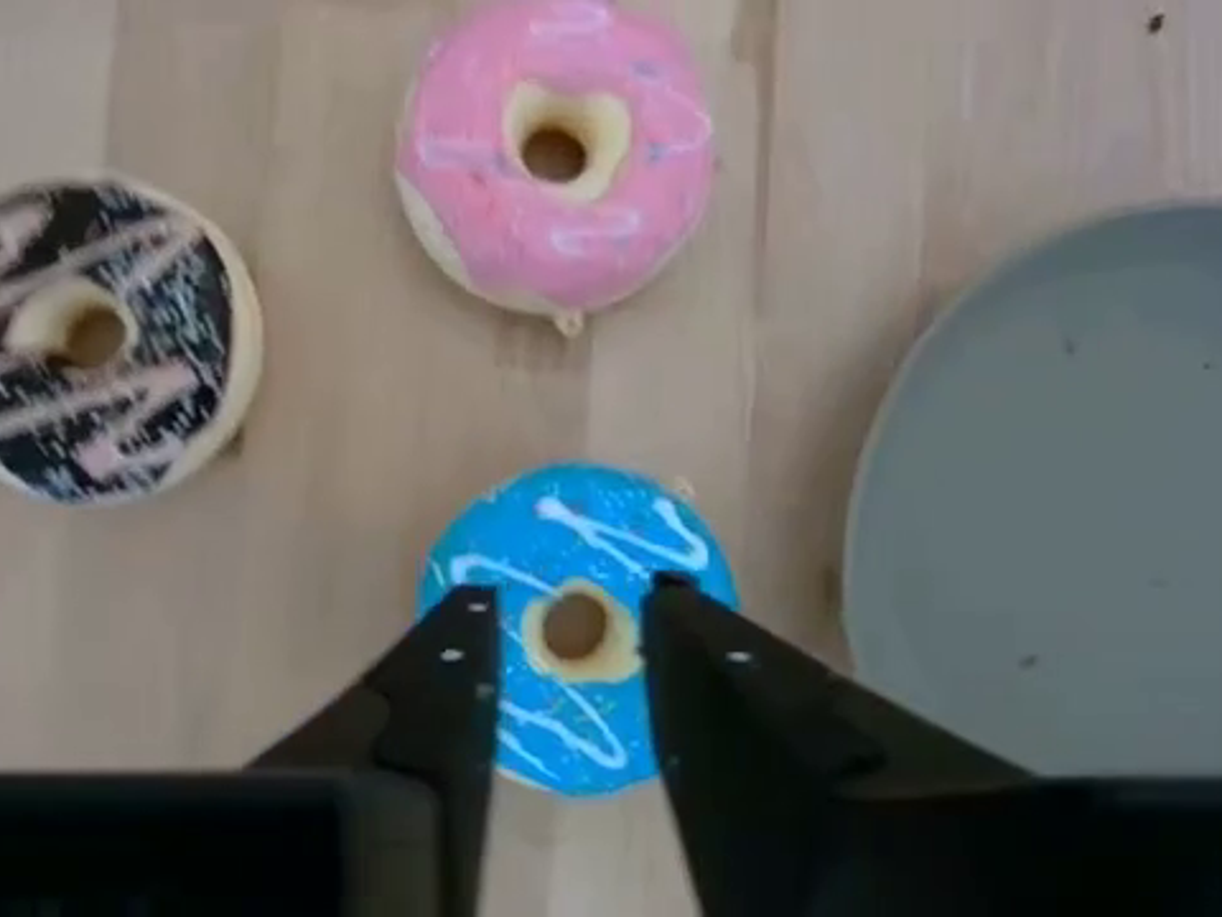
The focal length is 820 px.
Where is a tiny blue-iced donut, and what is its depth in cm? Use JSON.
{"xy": [568, 536], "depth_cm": 20.6}
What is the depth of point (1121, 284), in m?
0.230
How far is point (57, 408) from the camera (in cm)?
19.4
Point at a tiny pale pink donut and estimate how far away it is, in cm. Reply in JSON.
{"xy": [551, 245], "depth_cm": 20.1}
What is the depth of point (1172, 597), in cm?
23.0
